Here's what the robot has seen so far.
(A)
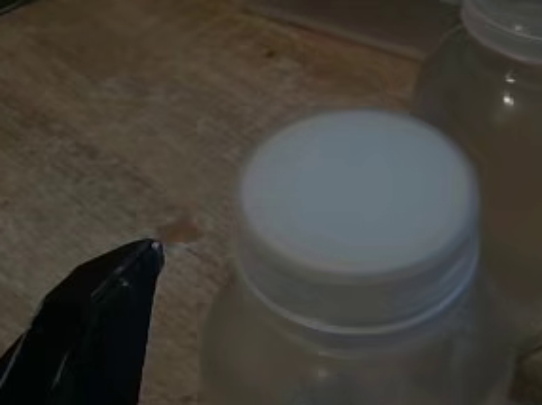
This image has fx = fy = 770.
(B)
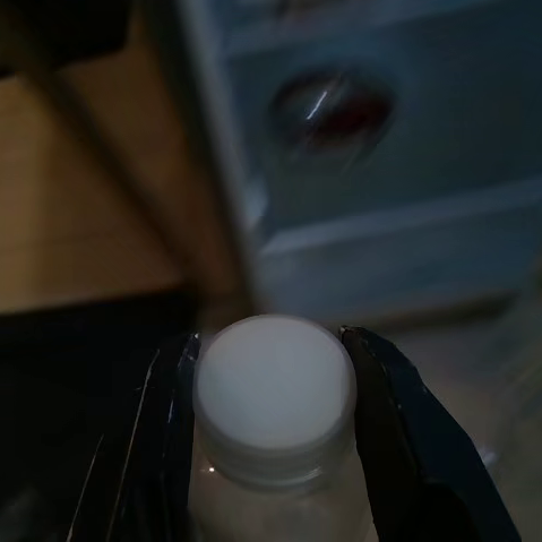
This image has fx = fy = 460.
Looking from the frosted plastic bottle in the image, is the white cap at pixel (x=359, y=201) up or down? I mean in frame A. Down
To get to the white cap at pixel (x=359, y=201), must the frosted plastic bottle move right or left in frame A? Left
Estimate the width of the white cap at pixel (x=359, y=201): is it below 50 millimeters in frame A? Yes
